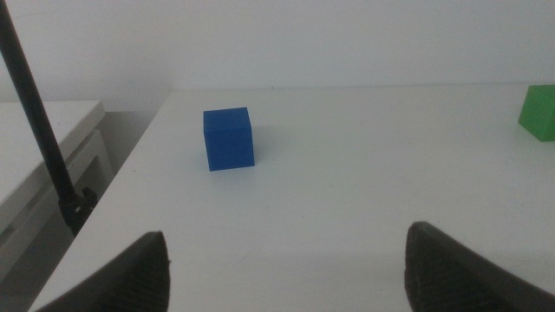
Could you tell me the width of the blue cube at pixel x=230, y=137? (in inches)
~2.0 in
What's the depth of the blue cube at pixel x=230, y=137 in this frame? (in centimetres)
~42.8 cm
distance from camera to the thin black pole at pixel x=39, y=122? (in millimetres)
~441 mm
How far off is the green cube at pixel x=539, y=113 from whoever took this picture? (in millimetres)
~474 mm
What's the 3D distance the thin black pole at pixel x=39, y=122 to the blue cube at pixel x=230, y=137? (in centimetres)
~21.5 cm
